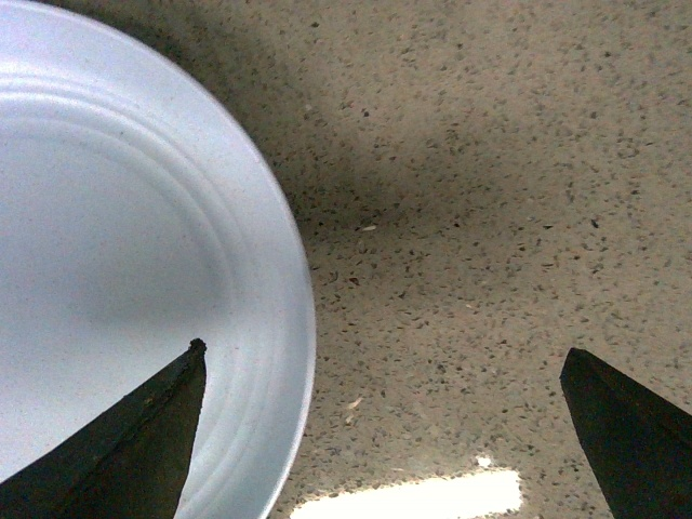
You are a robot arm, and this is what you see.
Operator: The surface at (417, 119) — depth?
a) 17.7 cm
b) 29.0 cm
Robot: a)
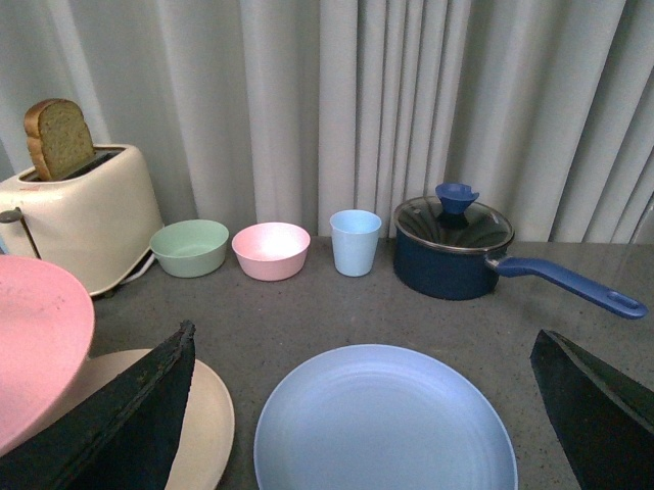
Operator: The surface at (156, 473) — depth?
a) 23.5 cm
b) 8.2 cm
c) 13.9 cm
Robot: b)
